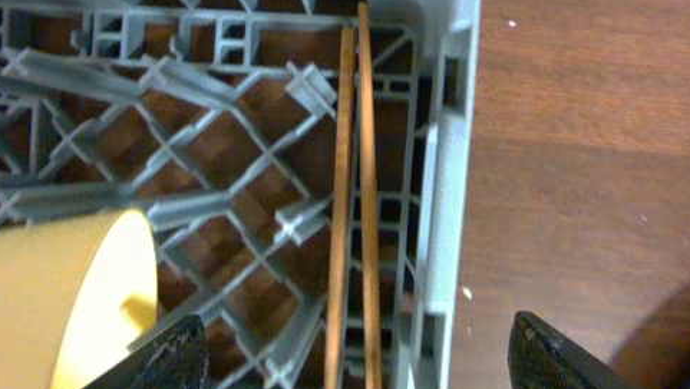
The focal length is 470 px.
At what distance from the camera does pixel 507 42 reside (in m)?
0.246

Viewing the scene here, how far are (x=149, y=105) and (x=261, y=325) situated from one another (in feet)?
0.436

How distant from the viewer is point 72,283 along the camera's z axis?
0.107m

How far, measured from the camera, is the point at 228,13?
0.239m

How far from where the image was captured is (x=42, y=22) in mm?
263

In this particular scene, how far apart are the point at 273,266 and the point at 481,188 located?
0.119m

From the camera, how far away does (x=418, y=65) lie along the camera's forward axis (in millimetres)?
232

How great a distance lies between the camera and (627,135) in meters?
0.243

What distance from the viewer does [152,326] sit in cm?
18.9

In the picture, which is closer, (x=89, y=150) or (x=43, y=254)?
(x=43, y=254)

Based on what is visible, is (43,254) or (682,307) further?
(682,307)

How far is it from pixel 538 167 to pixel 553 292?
0.069 m

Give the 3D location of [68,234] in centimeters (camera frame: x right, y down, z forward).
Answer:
(-7.3, 1.0, 12.5)

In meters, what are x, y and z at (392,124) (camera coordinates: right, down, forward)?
(0.025, -0.037, 0.243)

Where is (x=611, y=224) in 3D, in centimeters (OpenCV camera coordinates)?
(14.5, 1.6, 24.7)

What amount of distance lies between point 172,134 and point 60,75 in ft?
0.226

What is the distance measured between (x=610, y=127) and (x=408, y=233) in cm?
12.4

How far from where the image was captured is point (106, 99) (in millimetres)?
231

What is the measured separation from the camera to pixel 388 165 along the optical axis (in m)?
0.244

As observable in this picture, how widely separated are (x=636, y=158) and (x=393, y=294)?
0.150 m

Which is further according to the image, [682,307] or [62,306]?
[682,307]
